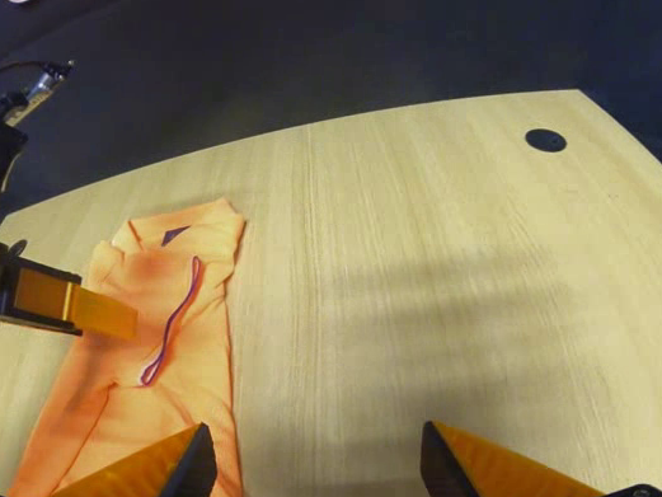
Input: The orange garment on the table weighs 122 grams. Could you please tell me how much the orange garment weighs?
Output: The orange garment weighs 122 grams.
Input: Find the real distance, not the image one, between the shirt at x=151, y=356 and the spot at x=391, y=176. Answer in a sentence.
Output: The vector from the shirt at x=151, y=356 to the spot at x=391, y=176 has a length of 12.9 inches.
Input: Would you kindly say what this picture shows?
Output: It shows robot grippers around a light wooden table with an orange piece of clothing laid on it.
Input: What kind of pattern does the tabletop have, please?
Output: It has a streaky wood-grain pattern.
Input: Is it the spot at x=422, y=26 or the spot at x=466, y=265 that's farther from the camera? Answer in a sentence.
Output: From the camera's viewpoint, the farther of the spot at x=422, y=26 and the spot at x=466, y=265 is the spot at x=422, y=26.
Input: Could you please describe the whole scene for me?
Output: An orange garment lies on the left side of a pale wood-grained table, with a thin, dark-edged loop resting on top of it. Gripper fingers with orange pads reach in at the bottom edge, and another orange-tipped gripper comes in from the left. The area beyond the table is dark.
